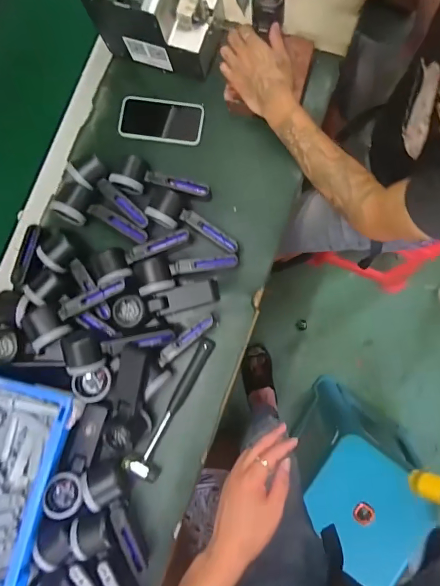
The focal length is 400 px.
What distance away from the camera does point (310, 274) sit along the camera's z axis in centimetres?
136.7

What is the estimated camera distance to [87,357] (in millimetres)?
634

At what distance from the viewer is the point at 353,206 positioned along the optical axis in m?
0.597

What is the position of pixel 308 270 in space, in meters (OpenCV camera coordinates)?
(0.312, -0.082, 1.364)

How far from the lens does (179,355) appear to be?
0.670 meters

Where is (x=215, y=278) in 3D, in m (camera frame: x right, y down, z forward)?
(-0.005, -0.027, 0.677)

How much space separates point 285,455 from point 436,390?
1043 mm

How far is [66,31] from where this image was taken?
1166 mm

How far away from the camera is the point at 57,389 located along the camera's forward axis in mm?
667

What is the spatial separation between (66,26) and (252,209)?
0.928 metres

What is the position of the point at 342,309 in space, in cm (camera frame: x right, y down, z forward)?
(43.8, 5.7, 138.0)

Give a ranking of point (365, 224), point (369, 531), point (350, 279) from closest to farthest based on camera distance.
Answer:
1. point (365, 224)
2. point (369, 531)
3. point (350, 279)

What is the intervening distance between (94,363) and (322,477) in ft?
1.947

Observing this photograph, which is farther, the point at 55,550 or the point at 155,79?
the point at 155,79

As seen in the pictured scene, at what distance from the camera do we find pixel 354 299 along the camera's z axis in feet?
4.504

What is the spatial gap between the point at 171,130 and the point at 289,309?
686 mm

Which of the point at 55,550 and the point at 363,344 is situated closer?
the point at 55,550

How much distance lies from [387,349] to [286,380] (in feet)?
1.227

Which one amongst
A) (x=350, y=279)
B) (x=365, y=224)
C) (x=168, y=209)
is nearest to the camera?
(x=365, y=224)

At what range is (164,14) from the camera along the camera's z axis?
1.990 ft

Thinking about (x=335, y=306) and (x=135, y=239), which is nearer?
(x=135, y=239)

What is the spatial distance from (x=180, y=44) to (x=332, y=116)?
1.411 feet

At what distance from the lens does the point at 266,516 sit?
49.0cm
